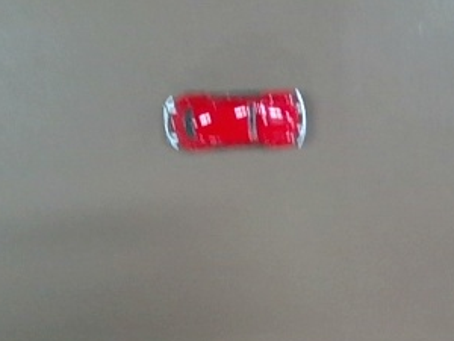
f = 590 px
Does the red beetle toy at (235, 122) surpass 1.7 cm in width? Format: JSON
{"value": true}

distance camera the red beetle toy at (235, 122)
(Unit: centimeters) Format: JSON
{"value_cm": 48.9}

